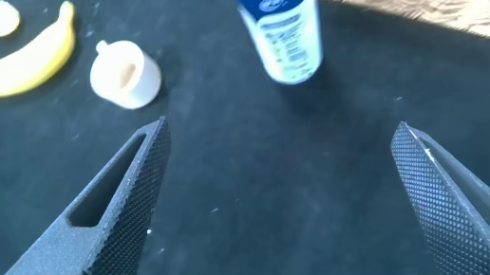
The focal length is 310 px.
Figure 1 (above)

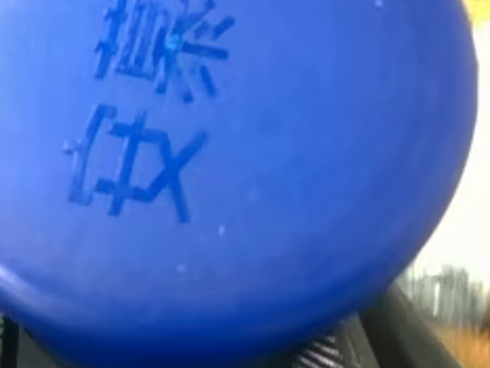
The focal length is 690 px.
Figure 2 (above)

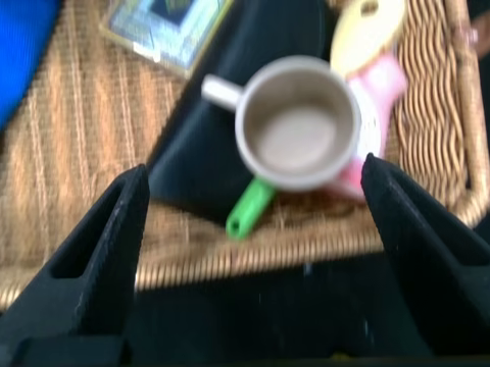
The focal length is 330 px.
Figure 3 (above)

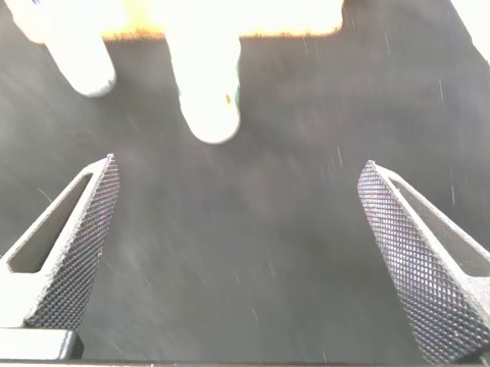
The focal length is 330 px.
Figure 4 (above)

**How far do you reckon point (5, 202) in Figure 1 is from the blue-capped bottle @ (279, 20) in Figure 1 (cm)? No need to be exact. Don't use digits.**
thirty-five centimetres

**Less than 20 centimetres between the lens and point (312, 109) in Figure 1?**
nope

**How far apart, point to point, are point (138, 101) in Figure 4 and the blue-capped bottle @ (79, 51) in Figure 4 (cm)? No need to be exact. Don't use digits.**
seven centimetres

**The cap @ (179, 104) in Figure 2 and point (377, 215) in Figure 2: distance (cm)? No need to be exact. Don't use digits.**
two centimetres

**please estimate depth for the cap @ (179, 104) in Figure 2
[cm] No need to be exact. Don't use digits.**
seven centimetres

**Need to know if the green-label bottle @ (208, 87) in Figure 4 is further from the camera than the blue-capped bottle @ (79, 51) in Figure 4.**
nope

